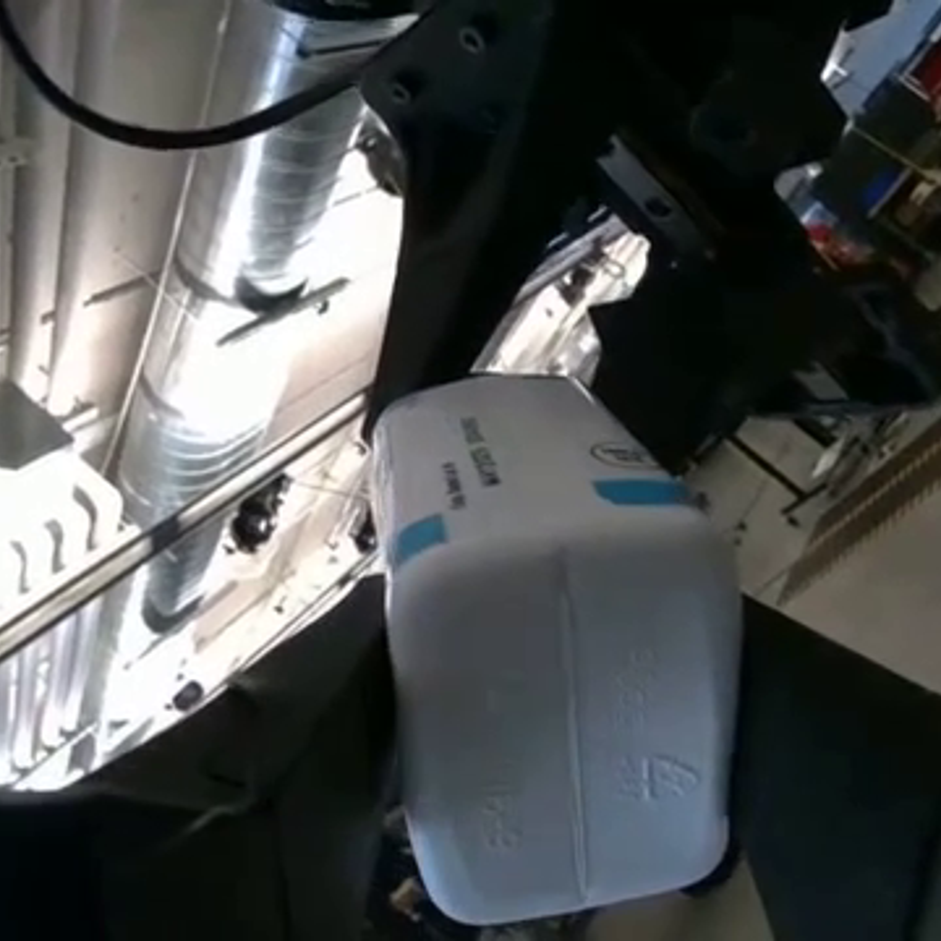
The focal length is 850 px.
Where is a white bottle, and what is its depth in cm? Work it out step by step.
Location: (565, 599)
Endpoints: (394, 659), (737, 625)
Apparent size = √((737 − 394)² + (659 − 625)²) = 345 px
Real size ≈ 3.5 cm
Depth = focal length × real size / apparent size = 850 × 3.5 / 345 = 8.6 cm
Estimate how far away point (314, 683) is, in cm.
7.5
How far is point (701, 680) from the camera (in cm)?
8.6
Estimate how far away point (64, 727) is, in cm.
387.3
